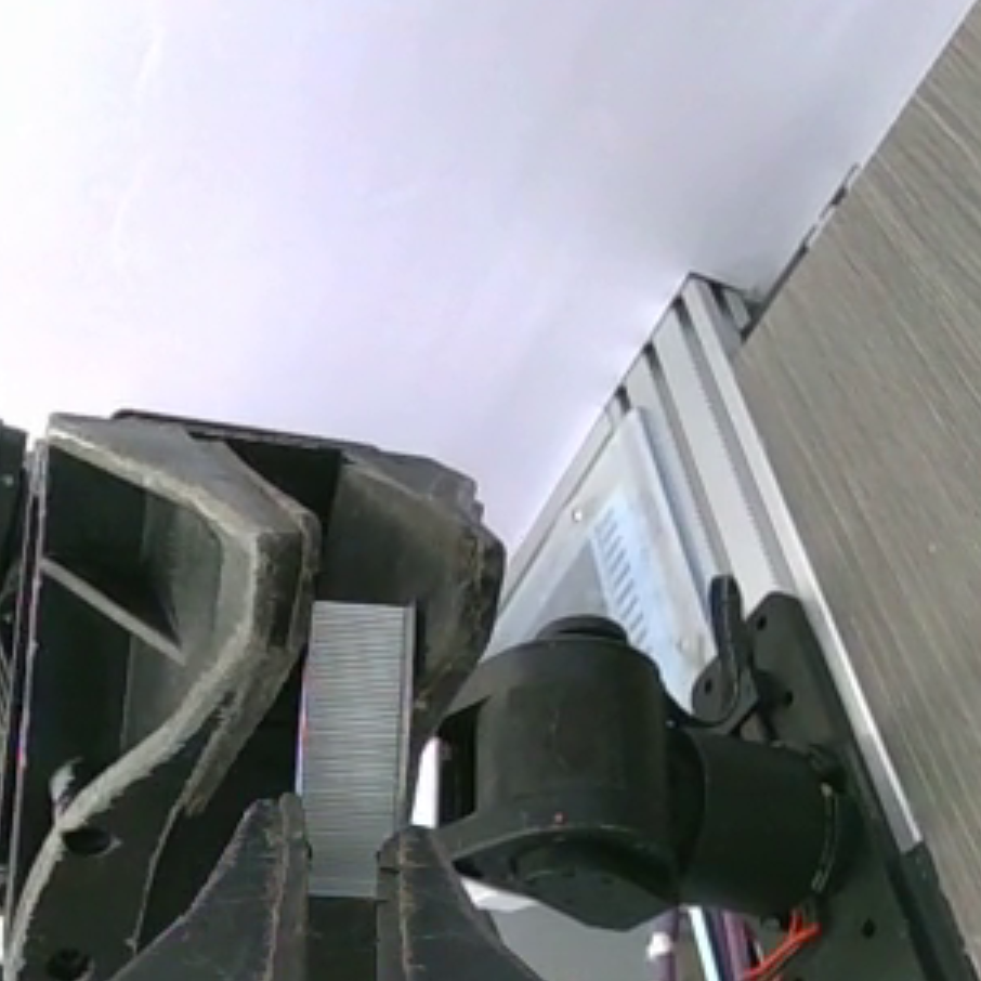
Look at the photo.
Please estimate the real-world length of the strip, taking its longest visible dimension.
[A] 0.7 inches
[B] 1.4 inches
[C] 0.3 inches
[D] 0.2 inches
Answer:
[B] 1.4 inches
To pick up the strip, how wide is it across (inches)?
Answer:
0.5 inches
